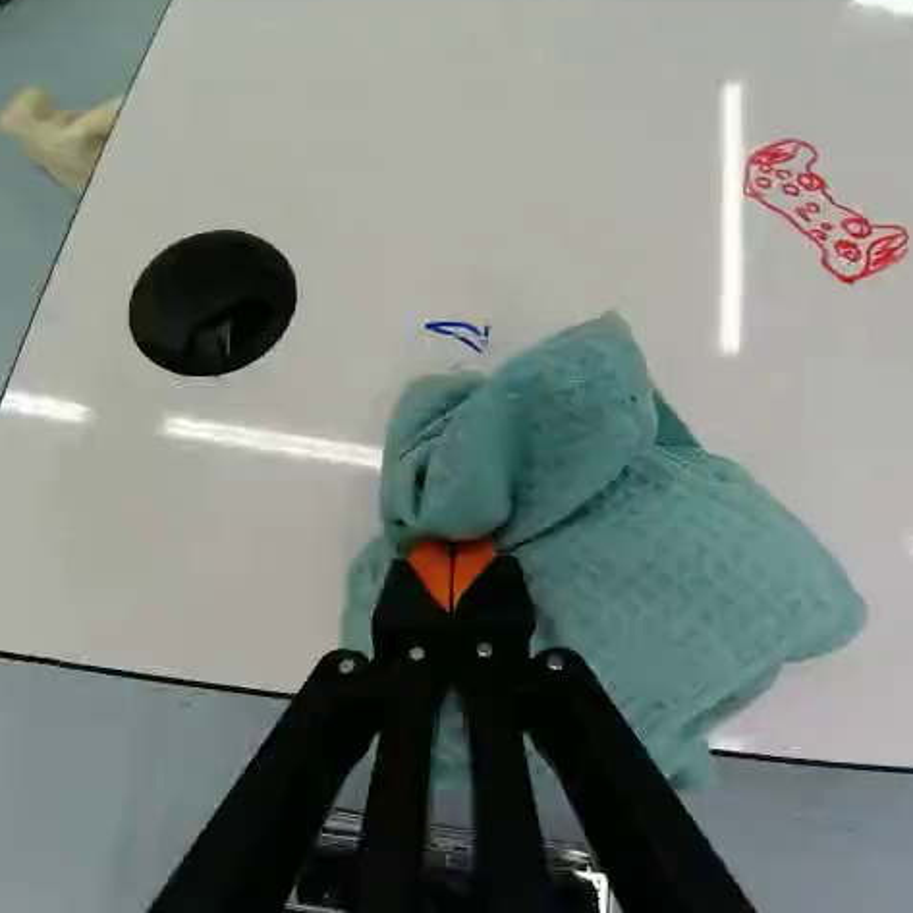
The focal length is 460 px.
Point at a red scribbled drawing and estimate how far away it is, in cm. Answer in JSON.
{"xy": [825, 207], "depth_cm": 25.8}
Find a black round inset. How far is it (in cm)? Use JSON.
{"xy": [211, 300], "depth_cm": 24.6}
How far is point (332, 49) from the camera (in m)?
0.293
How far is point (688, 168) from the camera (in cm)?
26.6
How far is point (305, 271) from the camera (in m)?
0.250
